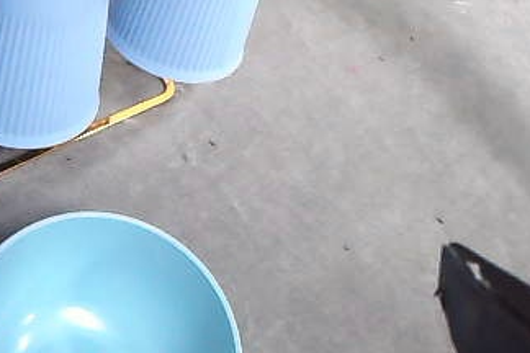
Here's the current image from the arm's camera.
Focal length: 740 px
fingertips to the bowl located at (95, 344) along approach axis: 0.181 metres.
gripper-frame up/down to the bowl located at (95, 344): 0.162 metres down.
the bowl located at (95, 344) left-right offset: 0.049 metres to the left.
